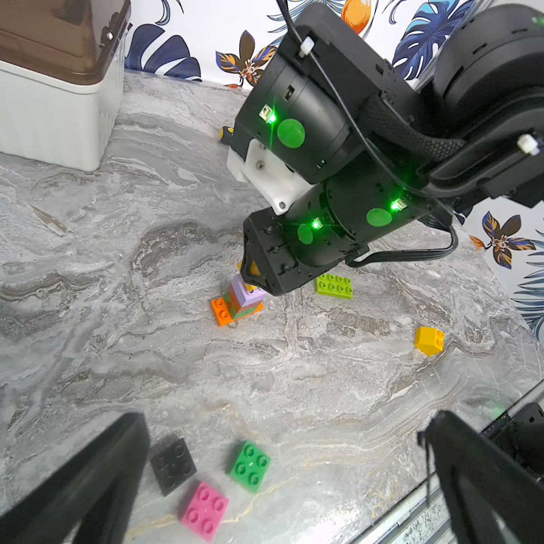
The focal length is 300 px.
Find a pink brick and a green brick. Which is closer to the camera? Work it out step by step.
Pink brick: pixel (201, 518), depth ≈ 27.2 cm
Green brick: pixel (253, 463), depth ≈ 30.6 cm
Comparison: 27.2 < 30.6
Answer: pink brick
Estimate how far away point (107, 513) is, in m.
0.079
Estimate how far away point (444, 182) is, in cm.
16.3
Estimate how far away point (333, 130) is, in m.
0.163
